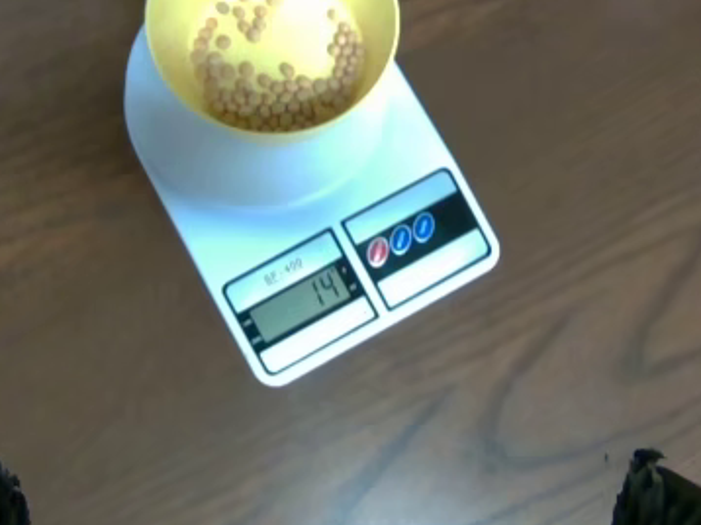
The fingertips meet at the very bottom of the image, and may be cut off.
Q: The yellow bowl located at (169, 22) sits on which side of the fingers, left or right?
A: left
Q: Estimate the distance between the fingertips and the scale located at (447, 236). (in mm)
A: ~269 millimetres
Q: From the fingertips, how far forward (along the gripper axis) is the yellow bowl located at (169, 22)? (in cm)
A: ~26.5 centimetres
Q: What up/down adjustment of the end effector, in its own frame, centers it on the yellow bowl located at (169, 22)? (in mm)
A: up: 47 millimetres
